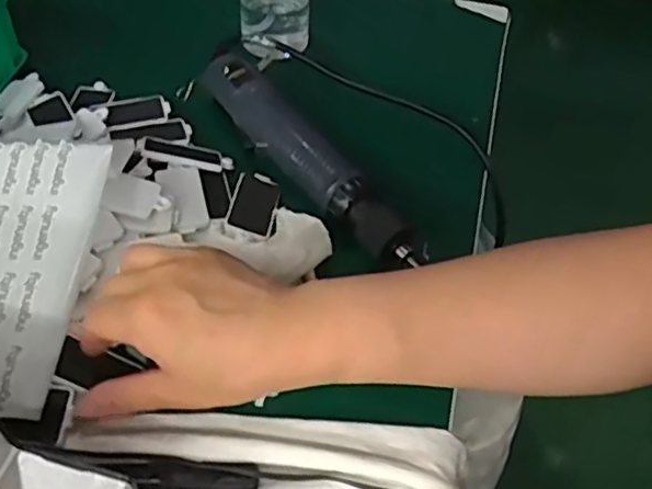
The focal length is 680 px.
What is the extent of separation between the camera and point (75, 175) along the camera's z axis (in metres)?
0.406

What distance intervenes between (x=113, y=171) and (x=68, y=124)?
4.12 inches

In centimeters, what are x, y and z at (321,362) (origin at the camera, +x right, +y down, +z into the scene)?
(-0.2, 5.9, 34.0)

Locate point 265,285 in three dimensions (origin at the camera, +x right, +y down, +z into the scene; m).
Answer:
(-0.032, 0.022, 0.356)

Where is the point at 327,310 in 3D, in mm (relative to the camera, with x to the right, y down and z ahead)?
(1, 32, 332)

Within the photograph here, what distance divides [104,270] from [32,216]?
52 mm

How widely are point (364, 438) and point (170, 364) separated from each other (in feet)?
0.389

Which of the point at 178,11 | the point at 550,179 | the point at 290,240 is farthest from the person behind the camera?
the point at 550,179

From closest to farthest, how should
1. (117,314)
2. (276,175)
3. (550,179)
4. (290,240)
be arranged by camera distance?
1. (117,314)
2. (290,240)
3. (276,175)
4. (550,179)

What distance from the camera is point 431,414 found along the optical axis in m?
0.390

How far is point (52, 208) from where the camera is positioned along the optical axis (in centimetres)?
39.6

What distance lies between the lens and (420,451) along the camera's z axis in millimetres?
374

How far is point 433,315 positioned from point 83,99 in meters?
0.373

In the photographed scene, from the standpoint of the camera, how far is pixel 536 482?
110.3 cm

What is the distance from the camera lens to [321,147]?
19.27 inches

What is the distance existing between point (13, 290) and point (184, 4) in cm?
49.0

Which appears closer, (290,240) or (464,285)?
(464,285)

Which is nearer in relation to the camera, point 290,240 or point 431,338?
point 431,338

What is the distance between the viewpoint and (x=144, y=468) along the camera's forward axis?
35.5cm

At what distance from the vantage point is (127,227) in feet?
1.423

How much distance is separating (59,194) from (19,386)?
0.378 ft

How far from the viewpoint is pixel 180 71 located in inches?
32.58

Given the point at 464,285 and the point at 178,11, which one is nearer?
the point at 464,285
